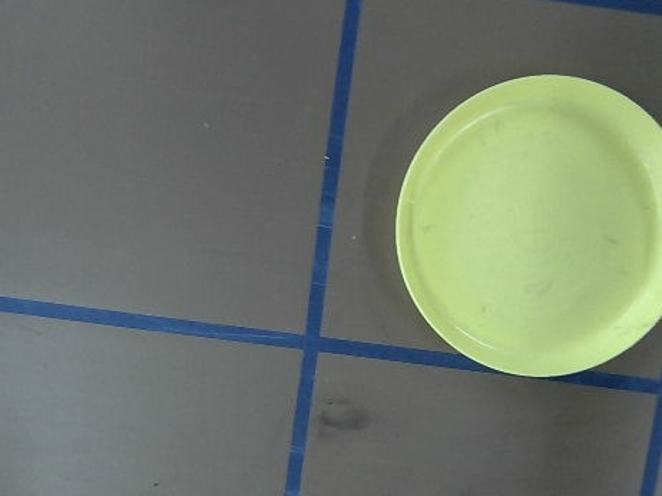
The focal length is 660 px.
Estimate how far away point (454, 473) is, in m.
0.447
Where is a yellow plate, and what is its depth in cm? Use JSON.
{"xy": [546, 222], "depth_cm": 42.5}
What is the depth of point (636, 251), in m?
0.425
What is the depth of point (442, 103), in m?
0.421
